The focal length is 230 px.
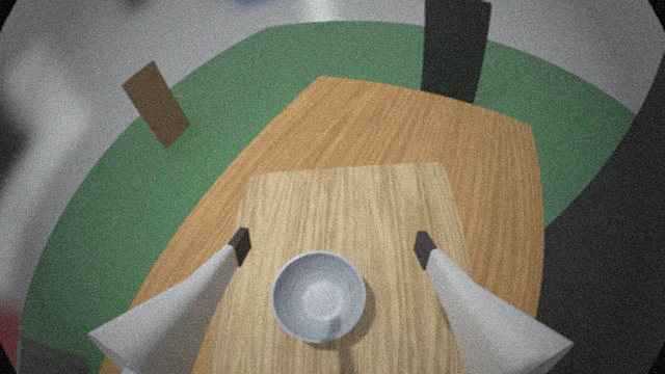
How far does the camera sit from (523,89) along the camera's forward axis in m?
1.725

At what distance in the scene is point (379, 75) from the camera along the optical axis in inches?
81.22

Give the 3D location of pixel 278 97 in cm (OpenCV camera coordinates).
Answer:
(-52.2, -87.7, 206.7)

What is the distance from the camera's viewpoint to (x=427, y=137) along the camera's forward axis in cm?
35.2

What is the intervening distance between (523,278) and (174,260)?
485 mm

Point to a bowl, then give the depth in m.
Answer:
(318,296), 0.228 m

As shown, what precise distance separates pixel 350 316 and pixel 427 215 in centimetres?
15.4

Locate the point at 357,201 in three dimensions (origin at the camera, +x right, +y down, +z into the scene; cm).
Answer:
(3.4, 1.9, 29.9)

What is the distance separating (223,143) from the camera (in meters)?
1.756

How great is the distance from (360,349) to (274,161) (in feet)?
0.988

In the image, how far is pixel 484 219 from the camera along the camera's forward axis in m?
0.251

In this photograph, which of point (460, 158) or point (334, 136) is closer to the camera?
point (460, 158)

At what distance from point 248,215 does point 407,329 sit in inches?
9.96

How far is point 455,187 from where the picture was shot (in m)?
0.287

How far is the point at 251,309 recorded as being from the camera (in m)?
0.229

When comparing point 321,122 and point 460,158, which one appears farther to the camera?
point 321,122

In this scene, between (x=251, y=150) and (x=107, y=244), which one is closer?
(x=251, y=150)

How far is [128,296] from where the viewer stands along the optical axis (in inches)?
39.49
